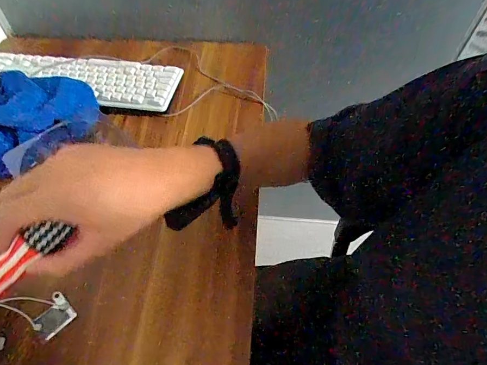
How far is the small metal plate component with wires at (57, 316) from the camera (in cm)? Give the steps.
Edges: (35, 332), (69, 301)
Physical size ~ 5.4 cm
Size in pixels = sqrt((69 - 35)**2 + (332 - 301)**2) = 46 px
Focal length ~ 330 px
Depth = focal length * physical size / size in pixels = 330 * 5.4 / 46 = 38.7 cm
